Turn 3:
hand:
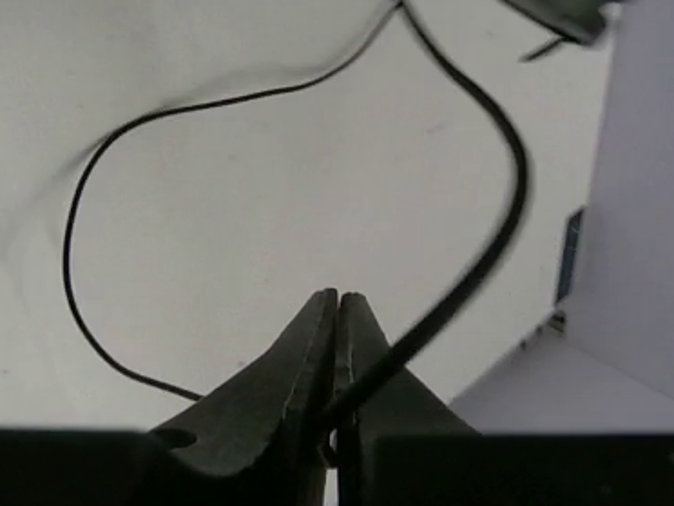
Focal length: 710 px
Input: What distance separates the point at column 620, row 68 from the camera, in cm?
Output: 58.5 centimetres
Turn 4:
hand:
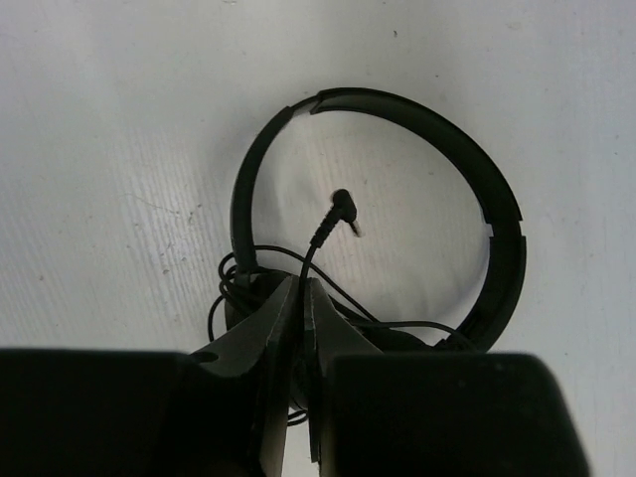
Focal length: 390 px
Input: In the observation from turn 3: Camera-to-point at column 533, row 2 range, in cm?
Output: 17.7 centimetres
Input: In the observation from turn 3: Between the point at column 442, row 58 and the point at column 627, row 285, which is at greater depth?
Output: the point at column 627, row 285
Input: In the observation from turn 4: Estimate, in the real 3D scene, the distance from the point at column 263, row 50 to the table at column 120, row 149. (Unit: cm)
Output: 9.0 centimetres
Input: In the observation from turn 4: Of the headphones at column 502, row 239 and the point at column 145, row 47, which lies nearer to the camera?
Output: the point at column 145, row 47
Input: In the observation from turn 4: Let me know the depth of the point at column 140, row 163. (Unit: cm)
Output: 20.3 centimetres
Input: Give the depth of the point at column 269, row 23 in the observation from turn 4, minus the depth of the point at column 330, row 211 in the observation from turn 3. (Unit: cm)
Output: -21.3 centimetres
